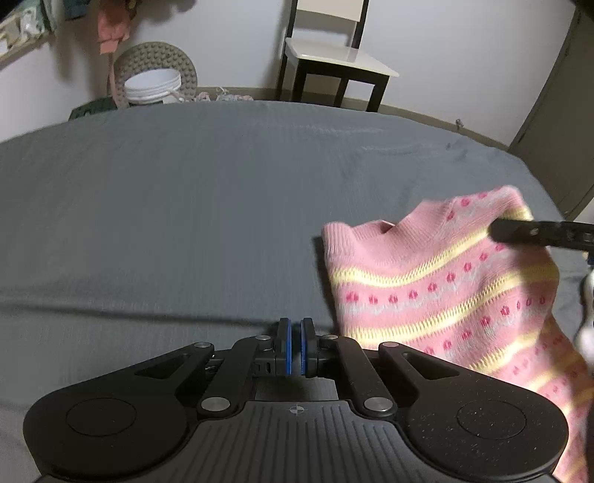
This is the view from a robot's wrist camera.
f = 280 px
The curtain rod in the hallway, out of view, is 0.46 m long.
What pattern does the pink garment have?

Yellow stripes and rows of dots

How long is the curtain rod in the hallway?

The curtain rod in the hallway is 0.46 m long.

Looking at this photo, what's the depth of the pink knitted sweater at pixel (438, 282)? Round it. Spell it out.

Seven inches.

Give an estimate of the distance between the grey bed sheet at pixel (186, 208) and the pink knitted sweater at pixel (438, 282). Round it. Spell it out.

Eight inches.

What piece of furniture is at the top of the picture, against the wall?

A chair with dark legs

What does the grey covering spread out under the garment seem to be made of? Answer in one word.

Fabric

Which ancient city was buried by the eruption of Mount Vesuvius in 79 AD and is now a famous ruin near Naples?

Pompeii

